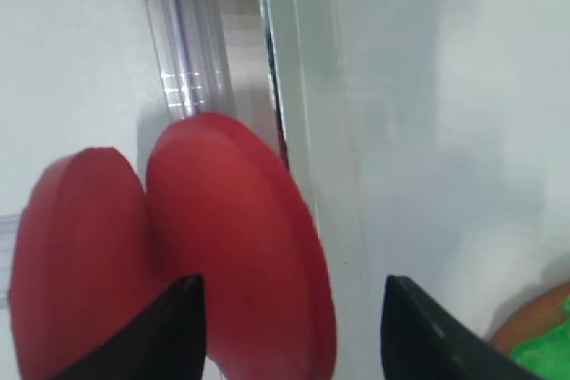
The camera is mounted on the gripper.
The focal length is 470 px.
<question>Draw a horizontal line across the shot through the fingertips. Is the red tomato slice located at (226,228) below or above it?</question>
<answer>above</answer>
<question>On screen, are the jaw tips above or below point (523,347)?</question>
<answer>above</answer>
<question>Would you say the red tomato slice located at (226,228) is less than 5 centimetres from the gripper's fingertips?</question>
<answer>yes</answer>
